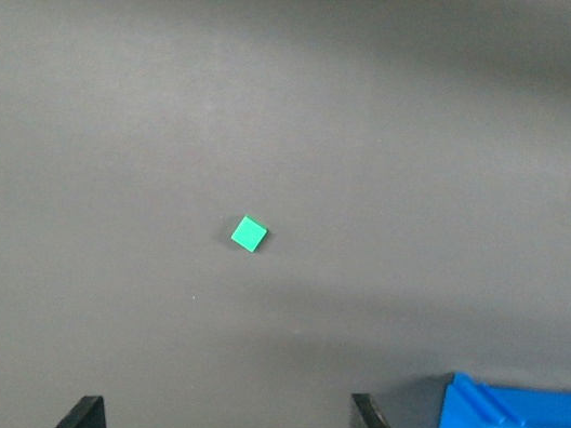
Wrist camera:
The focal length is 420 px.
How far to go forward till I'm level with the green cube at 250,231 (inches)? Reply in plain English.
Along the tool axis, the green cube at 250,231 sits beyond the tool tip by 16.6 inches.
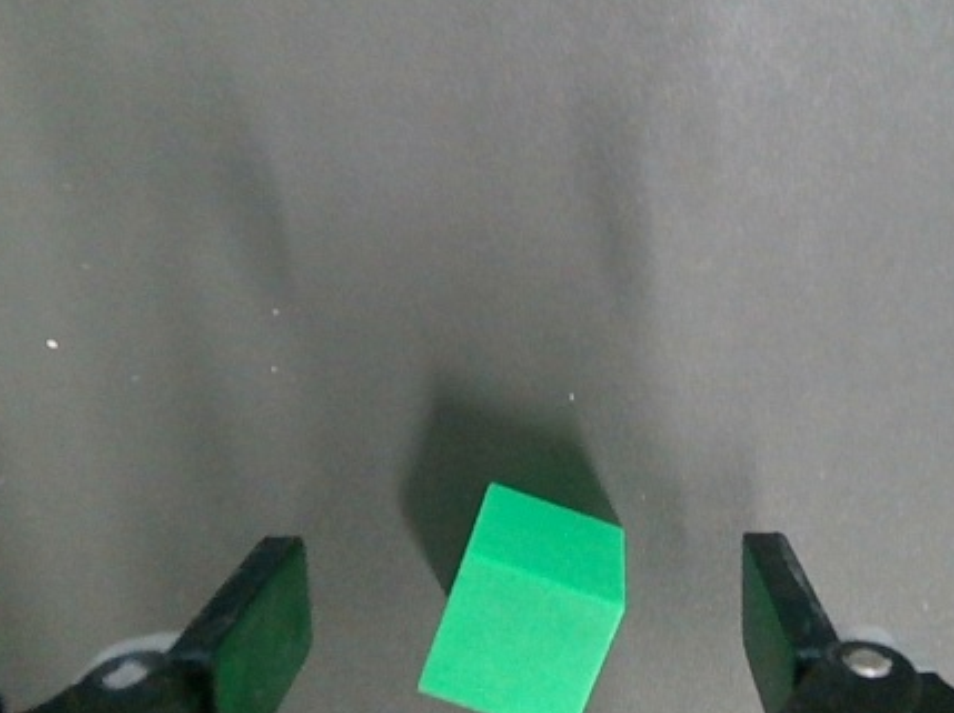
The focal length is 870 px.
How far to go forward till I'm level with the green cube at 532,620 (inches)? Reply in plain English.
Along the tool axis, the green cube at 532,620 sits beyond the tool tip by 0.4 inches.
